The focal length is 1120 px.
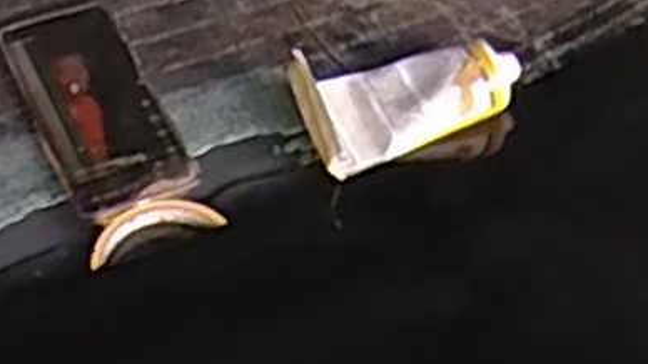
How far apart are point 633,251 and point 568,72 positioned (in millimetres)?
207

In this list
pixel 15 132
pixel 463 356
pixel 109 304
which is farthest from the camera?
pixel 15 132

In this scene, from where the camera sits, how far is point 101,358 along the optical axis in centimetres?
59.7

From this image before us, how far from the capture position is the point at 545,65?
2.605ft

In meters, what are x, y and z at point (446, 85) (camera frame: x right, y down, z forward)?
(0.078, -0.061, 0.712)

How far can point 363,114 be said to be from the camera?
28.08 inches

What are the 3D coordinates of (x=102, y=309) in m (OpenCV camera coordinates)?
(-0.123, 0.071, 0.625)

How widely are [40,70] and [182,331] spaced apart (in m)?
0.208

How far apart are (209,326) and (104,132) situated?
14.8 centimetres

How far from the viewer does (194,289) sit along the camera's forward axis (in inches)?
24.67

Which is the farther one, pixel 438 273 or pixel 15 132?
pixel 15 132

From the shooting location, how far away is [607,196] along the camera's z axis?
652 mm

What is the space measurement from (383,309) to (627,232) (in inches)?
5.81

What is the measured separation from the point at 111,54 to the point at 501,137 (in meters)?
0.261

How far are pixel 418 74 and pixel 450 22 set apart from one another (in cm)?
9.1

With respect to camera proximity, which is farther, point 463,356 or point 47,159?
point 47,159

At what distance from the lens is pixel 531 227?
633 millimetres

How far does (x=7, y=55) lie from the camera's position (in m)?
0.721

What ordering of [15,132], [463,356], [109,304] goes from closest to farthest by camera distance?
[463,356]
[109,304]
[15,132]

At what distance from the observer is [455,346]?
1.881 feet

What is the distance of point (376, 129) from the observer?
2.319ft

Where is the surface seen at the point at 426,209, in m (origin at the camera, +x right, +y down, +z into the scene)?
(0.062, 0.017, 0.668)
